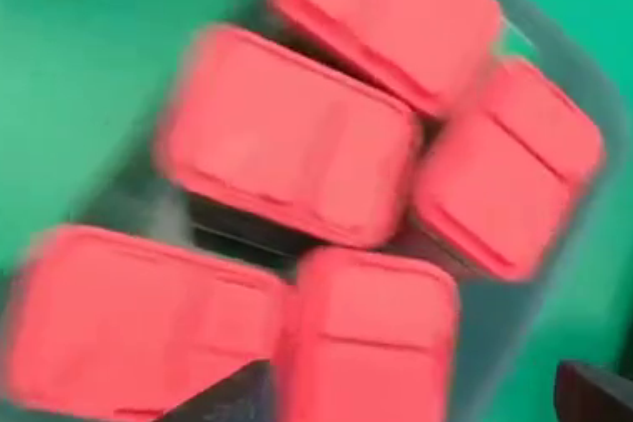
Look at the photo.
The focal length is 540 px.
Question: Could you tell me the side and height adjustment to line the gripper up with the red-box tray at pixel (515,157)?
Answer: right: 0.03 m, then up: 0.03 m

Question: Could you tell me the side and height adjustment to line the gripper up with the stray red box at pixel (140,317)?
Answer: left: 0.07 m, then up: 0.00 m

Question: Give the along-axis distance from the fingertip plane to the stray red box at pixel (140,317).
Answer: approx. 0.03 m

